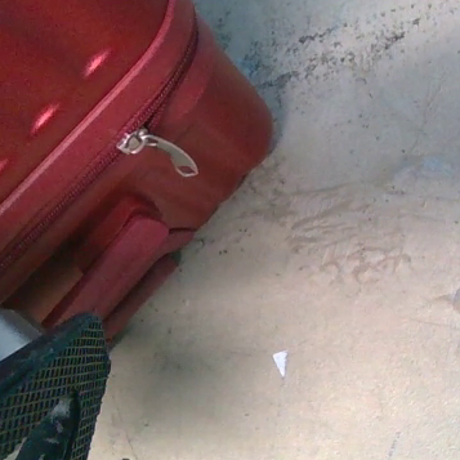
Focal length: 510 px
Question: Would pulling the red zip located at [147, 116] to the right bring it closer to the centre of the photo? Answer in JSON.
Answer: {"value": "yes"}

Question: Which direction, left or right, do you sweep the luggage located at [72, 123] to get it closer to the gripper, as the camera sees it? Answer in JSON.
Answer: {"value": "right"}

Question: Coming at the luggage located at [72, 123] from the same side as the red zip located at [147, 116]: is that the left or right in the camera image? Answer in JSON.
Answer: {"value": "right"}

